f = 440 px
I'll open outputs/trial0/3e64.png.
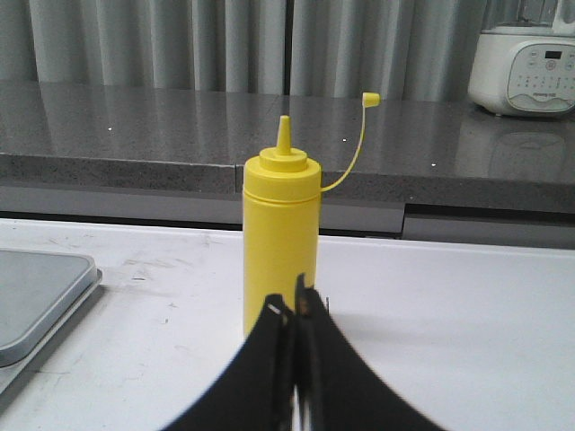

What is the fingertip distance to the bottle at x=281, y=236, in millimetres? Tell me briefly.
Around 220 mm, I'd say.
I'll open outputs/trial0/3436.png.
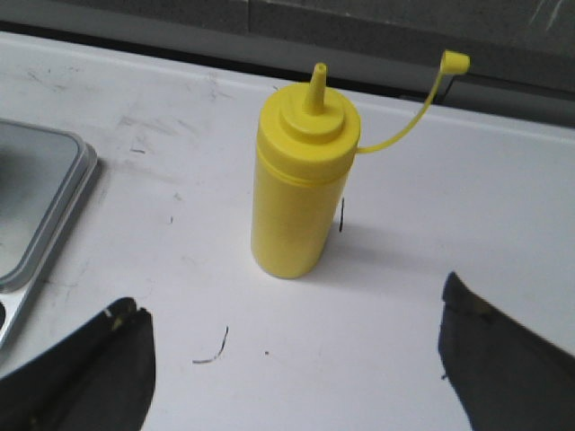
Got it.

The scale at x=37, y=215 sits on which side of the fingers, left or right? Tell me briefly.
left
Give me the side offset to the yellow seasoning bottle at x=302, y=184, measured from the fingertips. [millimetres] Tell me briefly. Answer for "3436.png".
That's 6 mm right.
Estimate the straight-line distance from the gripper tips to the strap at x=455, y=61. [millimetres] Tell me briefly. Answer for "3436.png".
About 158 mm.
